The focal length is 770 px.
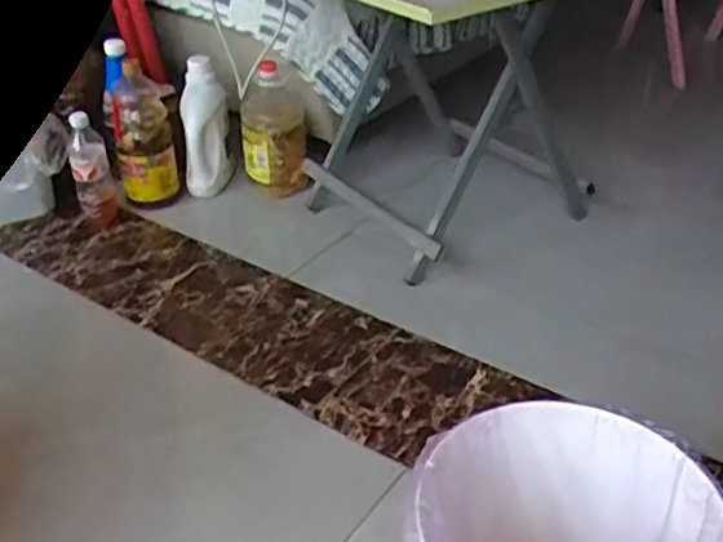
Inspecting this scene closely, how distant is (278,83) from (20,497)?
908mm

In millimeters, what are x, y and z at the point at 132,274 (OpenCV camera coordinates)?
(-402, 6, 1351)

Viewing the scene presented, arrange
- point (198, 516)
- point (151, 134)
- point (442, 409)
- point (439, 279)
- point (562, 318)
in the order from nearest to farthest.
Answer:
1. point (198, 516)
2. point (442, 409)
3. point (562, 318)
4. point (439, 279)
5. point (151, 134)

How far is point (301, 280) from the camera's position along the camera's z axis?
135.4cm

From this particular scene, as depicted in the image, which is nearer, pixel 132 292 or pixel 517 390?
pixel 517 390

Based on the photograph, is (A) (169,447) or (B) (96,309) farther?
(B) (96,309)

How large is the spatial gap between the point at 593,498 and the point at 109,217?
108.8 centimetres

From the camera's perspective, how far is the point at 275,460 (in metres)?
1.033

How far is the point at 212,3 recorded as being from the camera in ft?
5.032

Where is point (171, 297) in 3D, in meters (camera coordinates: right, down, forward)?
(-0.319, 0.044, 1.292)

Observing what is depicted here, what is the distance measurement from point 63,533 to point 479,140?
1.028 meters

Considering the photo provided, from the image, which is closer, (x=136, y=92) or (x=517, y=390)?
(x=517, y=390)

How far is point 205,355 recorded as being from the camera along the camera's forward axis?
118.6cm

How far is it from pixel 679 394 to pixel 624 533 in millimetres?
536

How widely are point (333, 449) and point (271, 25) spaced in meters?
0.832

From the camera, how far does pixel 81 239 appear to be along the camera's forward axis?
1.404 meters

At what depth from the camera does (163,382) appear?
113.3 centimetres

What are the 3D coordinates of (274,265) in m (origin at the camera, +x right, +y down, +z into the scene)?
(-0.158, -0.011, 1.395)

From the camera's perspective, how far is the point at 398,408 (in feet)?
3.594

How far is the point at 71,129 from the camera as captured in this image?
1.423 m

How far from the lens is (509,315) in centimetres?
129.9

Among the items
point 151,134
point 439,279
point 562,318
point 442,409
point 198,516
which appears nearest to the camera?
point 198,516

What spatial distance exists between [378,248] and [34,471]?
66.7 centimetres
